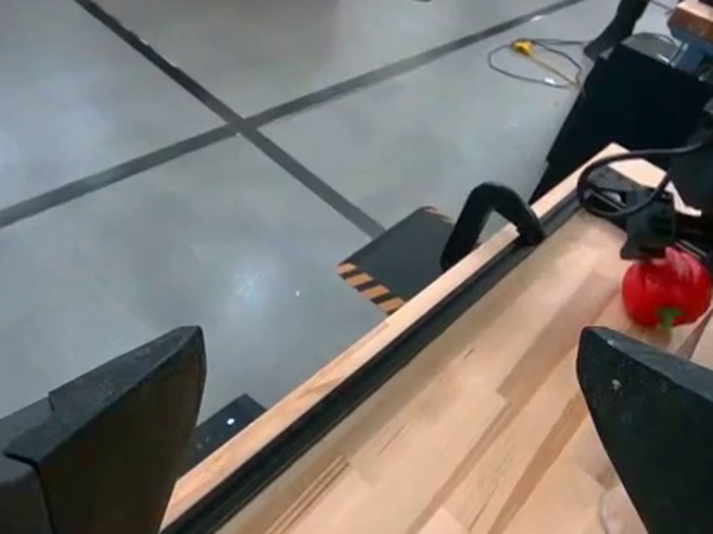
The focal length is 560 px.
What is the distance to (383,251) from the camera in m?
1.85

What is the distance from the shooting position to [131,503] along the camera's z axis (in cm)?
7.8

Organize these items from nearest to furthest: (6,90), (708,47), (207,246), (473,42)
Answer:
(708,47) < (207,246) < (6,90) < (473,42)

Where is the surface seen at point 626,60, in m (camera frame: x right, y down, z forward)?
(0.759, -0.581, 1.561)

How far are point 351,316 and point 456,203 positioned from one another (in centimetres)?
73.2

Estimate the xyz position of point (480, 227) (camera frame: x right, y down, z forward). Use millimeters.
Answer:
(147, -47, 667)

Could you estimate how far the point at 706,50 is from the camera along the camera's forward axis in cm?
143.5

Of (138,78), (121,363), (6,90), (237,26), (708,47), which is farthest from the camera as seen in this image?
(237,26)

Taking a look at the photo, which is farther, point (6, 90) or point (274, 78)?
point (274, 78)

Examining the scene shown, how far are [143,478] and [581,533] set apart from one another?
1.413 ft

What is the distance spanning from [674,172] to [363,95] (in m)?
2.26

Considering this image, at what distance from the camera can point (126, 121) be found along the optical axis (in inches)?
82.55

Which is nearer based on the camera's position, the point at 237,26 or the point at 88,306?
the point at 88,306

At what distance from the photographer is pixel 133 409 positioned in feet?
0.25

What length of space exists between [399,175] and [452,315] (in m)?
1.71

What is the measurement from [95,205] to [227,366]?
74.9cm

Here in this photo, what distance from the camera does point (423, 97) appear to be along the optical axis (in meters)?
2.67

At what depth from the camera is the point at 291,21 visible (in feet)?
9.71

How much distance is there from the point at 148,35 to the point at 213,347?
5.902 ft

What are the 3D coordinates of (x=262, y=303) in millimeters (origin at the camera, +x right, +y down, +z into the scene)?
(-278, 105, 1633)

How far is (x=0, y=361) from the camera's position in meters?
1.35

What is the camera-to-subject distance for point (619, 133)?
165.8 cm
